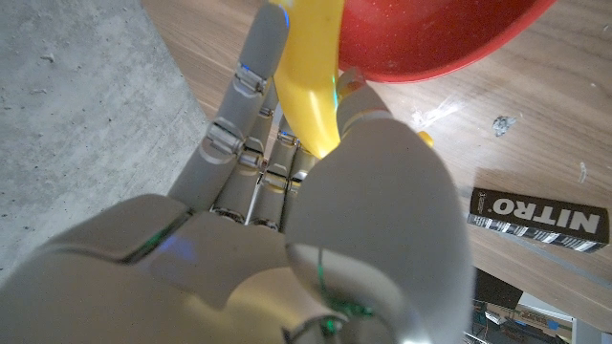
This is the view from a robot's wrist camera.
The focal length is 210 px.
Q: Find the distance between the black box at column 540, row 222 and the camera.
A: 27.6 cm or so.
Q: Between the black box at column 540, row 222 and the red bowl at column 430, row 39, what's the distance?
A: It's about 28.6 cm.
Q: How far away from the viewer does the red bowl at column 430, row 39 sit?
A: It's about 15.9 cm away.
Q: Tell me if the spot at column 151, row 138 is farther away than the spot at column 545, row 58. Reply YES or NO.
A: YES
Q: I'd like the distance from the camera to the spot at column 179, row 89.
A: About 46.4 cm from the camera.
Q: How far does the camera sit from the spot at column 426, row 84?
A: I'd say 22.4 cm.
